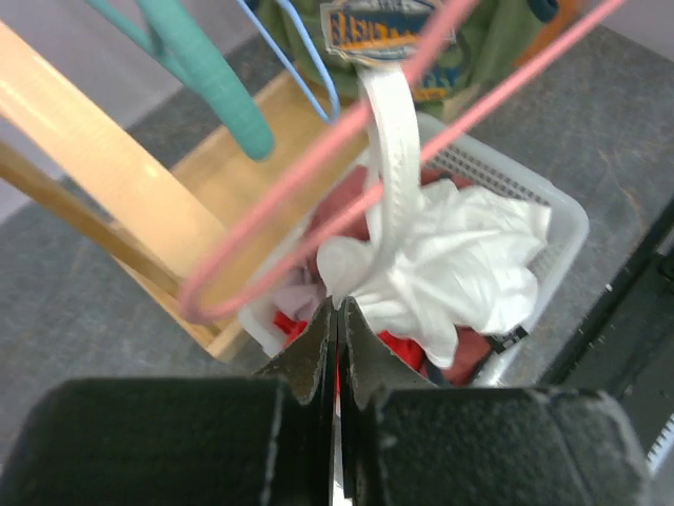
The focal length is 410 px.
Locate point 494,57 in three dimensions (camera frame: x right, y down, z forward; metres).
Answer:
(0.194, -0.253, 0.526)

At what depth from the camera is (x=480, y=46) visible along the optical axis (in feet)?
1.766

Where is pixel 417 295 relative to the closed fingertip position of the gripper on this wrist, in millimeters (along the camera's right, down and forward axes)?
(66, 17, 211)

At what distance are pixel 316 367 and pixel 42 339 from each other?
0.611 meters

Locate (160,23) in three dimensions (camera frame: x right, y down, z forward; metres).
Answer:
(-0.063, -0.079, 0.141)

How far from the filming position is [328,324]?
0.369 feet

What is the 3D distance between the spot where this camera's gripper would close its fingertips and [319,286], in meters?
0.299

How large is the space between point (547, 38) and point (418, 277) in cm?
53.6

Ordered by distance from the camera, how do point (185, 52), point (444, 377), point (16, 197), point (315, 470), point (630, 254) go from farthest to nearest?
1. point (16, 197)
2. point (630, 254)
3. point (444, 377)
4. point (185, 52)
5. point (315, 470)

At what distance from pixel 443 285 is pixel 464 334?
85mm

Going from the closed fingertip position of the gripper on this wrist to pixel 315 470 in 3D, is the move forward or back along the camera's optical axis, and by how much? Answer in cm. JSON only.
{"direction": "back", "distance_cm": 8.6}

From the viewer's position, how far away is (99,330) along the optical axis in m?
0.545

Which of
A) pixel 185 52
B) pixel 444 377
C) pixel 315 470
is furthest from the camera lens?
pixel 444 377

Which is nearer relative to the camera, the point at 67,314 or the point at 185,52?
the point at 185,52

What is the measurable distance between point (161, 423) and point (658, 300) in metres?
0.657

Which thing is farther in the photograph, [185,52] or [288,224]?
[288,224]

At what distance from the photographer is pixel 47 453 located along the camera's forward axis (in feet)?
0.103

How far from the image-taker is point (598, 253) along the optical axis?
22.07 inches

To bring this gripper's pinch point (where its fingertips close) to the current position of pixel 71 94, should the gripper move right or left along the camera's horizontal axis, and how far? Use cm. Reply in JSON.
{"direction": "left", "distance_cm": 8.2}

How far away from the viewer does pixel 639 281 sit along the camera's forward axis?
54.3cm

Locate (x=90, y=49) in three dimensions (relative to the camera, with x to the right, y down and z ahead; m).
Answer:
(-0.353, -0.286, 0.568)

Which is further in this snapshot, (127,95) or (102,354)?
(127,95)

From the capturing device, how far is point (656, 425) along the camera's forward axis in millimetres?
476

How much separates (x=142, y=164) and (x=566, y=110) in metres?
0.697

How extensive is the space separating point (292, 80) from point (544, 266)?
45.4 cm

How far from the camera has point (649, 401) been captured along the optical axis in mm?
486

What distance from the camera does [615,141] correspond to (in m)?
0.628
